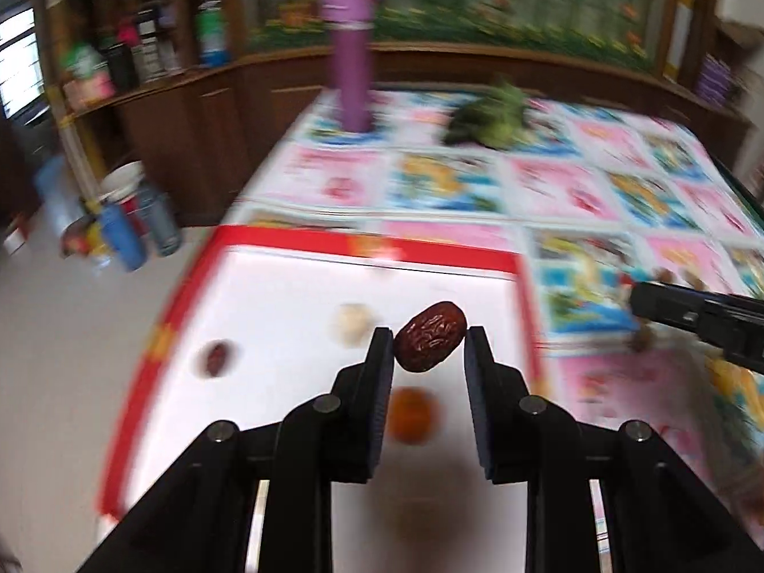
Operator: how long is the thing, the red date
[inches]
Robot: 1.1
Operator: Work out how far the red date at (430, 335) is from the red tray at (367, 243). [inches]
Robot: 6.7
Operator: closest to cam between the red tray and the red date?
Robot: red date
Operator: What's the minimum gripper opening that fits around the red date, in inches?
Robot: 0.7
